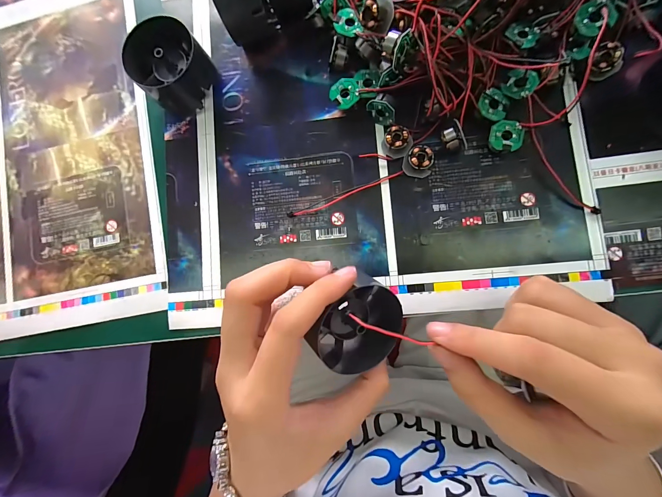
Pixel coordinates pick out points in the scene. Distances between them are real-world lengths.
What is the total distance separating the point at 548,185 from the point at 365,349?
6.36 inches

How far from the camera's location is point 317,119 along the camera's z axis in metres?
0.23

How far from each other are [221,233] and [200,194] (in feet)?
0.11

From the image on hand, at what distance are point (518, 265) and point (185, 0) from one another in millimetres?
333

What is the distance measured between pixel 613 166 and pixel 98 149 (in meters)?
0.38

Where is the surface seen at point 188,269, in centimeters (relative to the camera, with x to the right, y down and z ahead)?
(-10.6, 1.5, 22.7)

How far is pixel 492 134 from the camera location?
0.20 m

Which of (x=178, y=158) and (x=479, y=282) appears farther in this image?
(x=178, y=158)

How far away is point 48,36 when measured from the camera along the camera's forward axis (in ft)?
0.84

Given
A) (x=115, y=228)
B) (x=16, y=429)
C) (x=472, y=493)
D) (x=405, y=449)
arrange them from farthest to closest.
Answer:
(x=16, y=429)
(x=405, y=449)
(x=115, y=228)
(x=472, y=493)

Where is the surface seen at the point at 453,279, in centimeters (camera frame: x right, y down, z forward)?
(8.2, 2.1, 20.4)

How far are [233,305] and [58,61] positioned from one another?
0.28 metres

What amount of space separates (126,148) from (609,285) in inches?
13.98

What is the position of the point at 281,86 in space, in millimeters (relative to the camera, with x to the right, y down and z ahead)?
(-38, -124, 232)

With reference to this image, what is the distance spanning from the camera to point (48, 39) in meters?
0.26

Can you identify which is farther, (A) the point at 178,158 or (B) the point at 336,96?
(A) the point at 178,158

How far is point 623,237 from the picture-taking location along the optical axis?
0.19m

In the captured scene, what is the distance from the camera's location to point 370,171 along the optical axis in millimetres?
219

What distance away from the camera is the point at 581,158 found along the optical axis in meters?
0.20

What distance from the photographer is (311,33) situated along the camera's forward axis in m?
0.23

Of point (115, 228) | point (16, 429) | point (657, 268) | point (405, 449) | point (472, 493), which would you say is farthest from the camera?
point (16, 429)

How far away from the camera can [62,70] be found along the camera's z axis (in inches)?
10.07

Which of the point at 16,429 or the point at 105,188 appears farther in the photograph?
the point at 16,429
